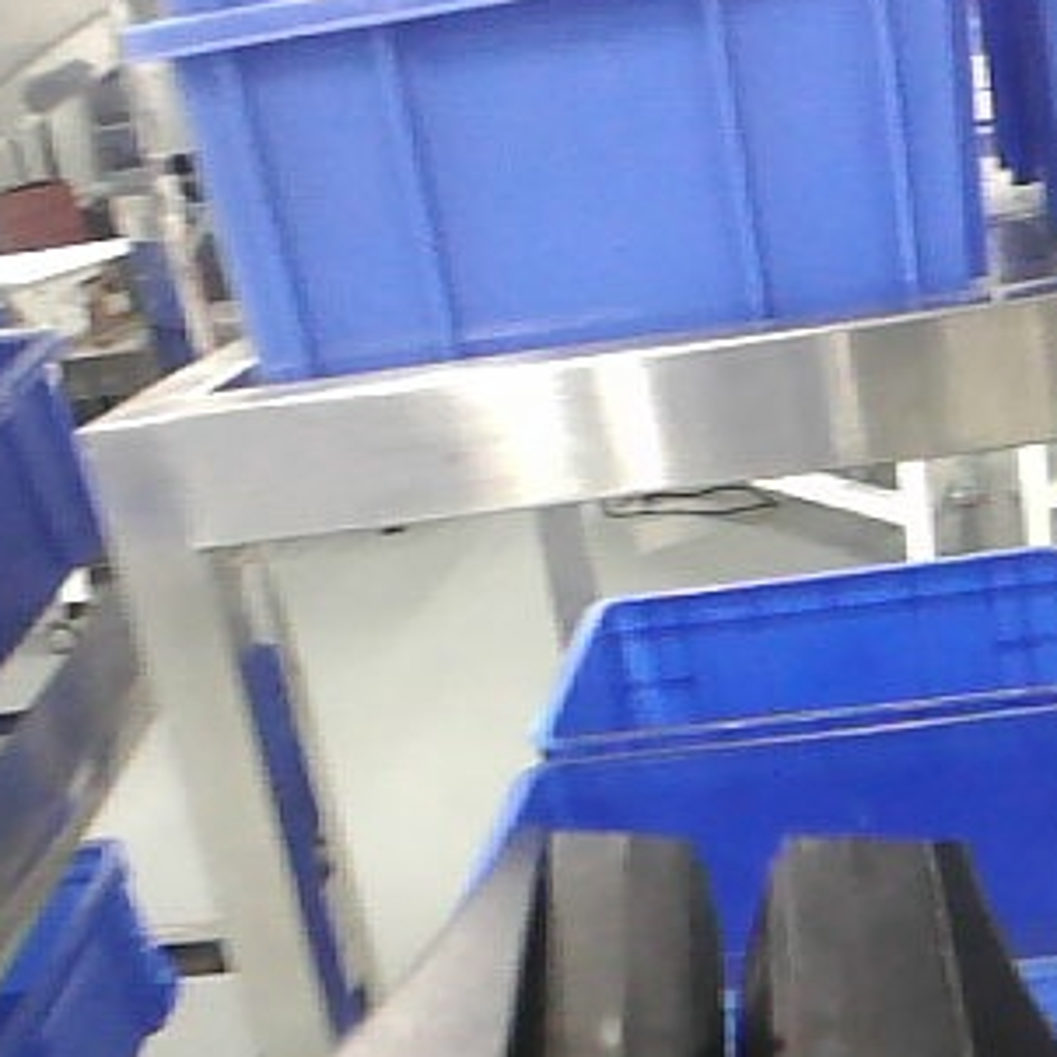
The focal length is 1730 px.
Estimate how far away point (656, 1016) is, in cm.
9.8
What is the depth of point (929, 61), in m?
0.69
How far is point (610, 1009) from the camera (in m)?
0.10
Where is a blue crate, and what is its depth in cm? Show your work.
Location: (418, 141)
Endpoints: (223, 215), (968, 91)
Size in pixels = sqrt((968 - 223)**2 + (215 - 91)**2) = 755 px
Real size ~ 31.0 cm
Distance from the camera = focal length * real size / size in pixels = 1730 * 31.0 / 755 = 71.0 cm
